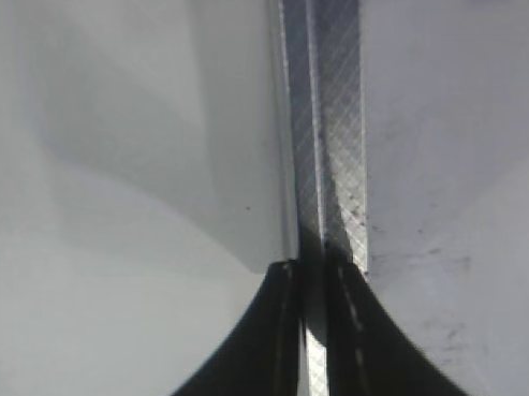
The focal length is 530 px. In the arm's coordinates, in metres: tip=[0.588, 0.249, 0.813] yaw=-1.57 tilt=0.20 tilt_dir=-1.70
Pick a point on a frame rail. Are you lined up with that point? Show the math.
Frame rail: at (324, 137)
Spot straight below the gripper: (309, 297)
Gap right in the picture ≈ 0.002 m
Gap up in the picture ≈ 0.041 m
Picture right, in the arm's axes = (cos(yaw), sin(yaw)) = (cos(-1.57), sin(-1.57)) = (0.001, -1.000)
Picture up, in the arm's axes = (-sin(yaw), cos(yaw)) = (1.000, 0.001)
Move = gap right × picture right + gap up × picture up = 0.002 × (0.001, -1.000) + 0.041 × (1.000, 0.001) = (0.041, -0.002) m
New position = tip + move = (0.588, 0.249) + (0.041, -0.002) = (0.629, 0.247) m
Distance to move = √(0.041² + (-0.002)²) = 0.041 m
Lined up (within 0.02 m)? 0.041 ≥ 0.02, so no
